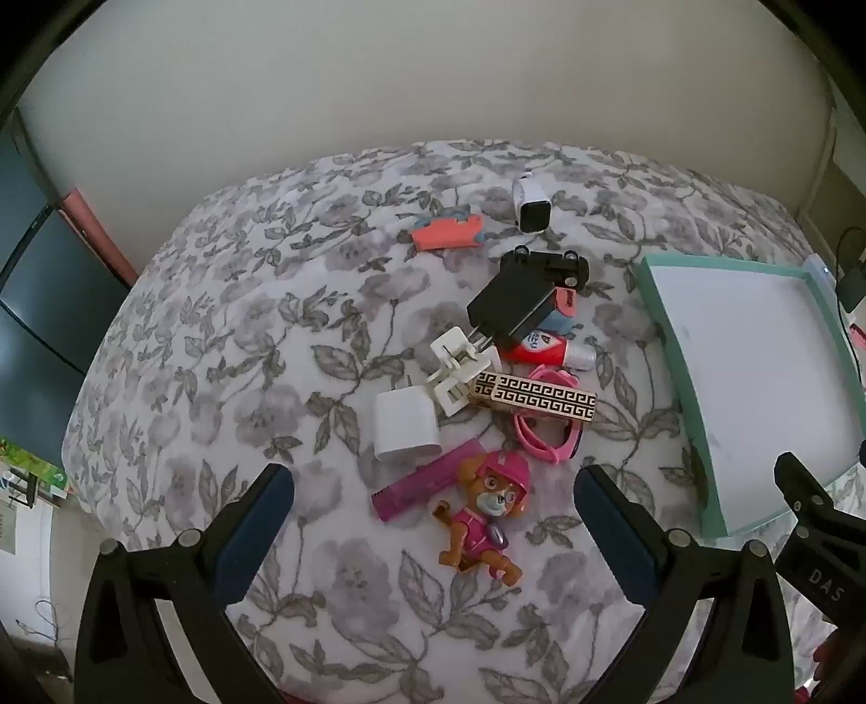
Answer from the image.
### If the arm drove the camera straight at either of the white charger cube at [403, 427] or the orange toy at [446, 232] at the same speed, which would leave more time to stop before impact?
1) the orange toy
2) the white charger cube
1

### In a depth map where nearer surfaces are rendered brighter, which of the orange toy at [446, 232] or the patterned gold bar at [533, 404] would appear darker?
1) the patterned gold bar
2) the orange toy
2

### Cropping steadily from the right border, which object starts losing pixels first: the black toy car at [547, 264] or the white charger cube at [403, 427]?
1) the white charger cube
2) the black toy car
2

